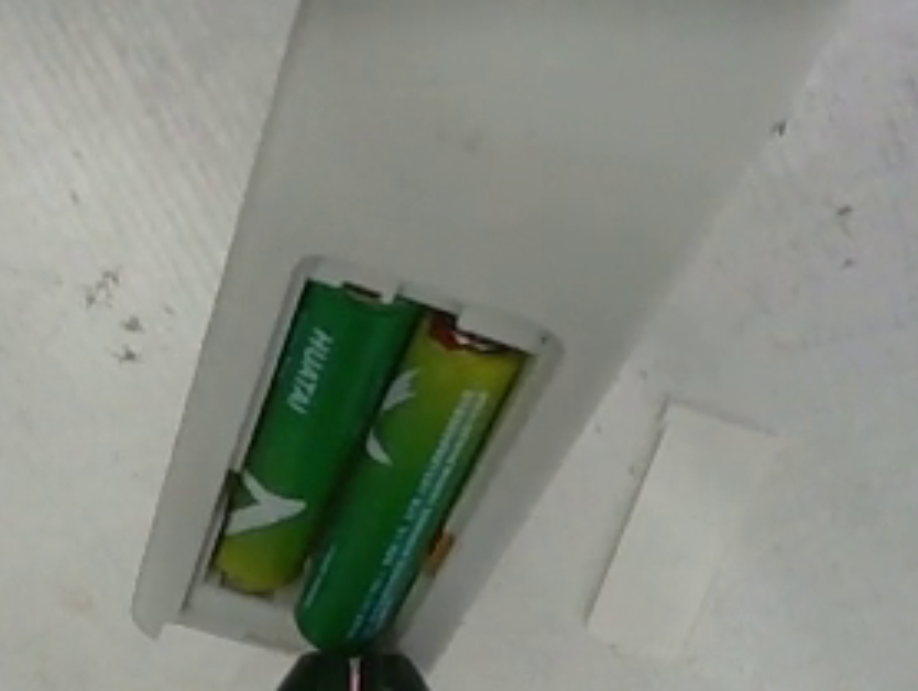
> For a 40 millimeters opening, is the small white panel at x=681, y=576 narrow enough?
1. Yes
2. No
1.
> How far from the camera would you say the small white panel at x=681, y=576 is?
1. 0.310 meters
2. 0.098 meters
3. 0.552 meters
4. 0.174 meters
1.
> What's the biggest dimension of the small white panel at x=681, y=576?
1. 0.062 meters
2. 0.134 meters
1.
